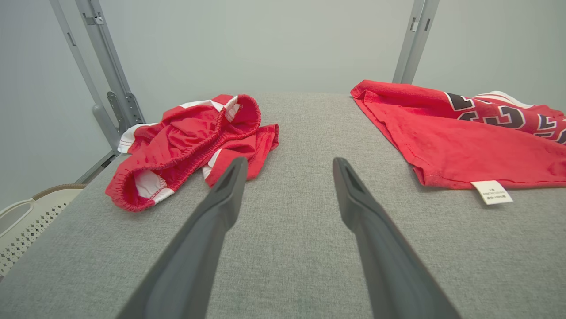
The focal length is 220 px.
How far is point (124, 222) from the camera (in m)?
0.205
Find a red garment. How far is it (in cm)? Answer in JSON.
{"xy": [209, 130], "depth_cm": 27.4}
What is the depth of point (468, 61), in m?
0.686
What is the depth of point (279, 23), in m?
0.646
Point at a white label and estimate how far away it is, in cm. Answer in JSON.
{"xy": [494, 194], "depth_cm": 21.0}
